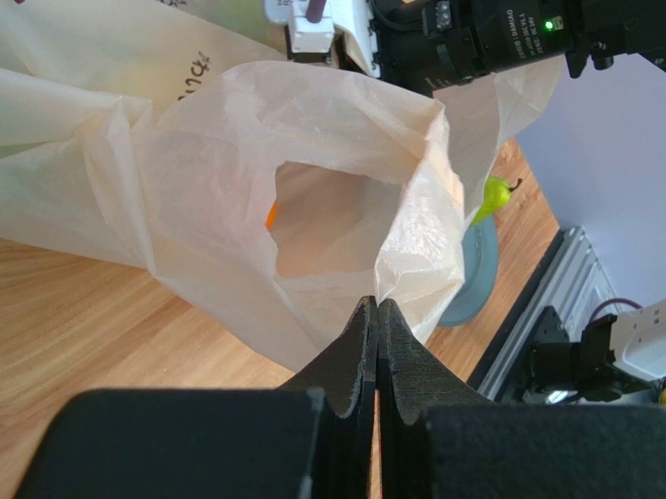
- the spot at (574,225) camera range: 30.5 inches
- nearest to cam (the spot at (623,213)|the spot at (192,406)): The spot at (192,406)
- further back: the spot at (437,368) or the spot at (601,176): The spot at (601,176)
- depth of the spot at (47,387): 11.4 inches
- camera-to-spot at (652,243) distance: 27.7 inches
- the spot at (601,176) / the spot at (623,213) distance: 3.1 inches
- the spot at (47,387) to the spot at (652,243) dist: 32.6 inches
